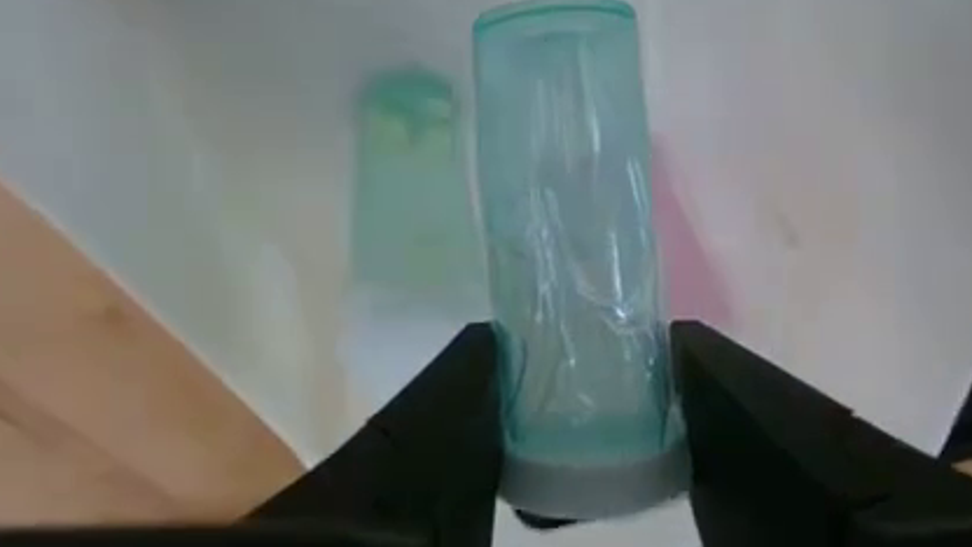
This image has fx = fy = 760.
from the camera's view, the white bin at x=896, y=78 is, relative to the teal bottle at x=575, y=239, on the right.
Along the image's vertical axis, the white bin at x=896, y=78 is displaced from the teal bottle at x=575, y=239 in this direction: up.
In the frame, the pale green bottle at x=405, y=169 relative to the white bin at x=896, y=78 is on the left.
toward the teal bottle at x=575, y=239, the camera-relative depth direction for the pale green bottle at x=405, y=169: closer
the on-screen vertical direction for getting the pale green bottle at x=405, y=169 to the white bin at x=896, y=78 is up
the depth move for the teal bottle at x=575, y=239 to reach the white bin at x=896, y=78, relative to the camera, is farther
